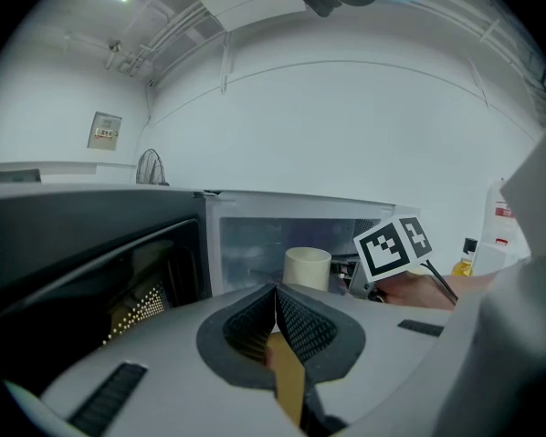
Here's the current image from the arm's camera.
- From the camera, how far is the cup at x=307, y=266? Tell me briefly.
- The cup at x=307, y=266 sits about 0.203 m away.
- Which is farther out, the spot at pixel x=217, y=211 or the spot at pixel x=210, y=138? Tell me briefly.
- I think the spot at pixel x=210, y=138.
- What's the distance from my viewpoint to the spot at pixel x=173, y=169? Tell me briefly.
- Depth: 1.309 m.
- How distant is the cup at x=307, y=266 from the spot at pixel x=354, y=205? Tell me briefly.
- About 0.119 m apart.
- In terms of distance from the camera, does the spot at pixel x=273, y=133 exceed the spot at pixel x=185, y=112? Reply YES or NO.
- NO.
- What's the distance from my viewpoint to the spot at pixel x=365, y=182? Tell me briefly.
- Roughly 0.739 m from the viewpoint.
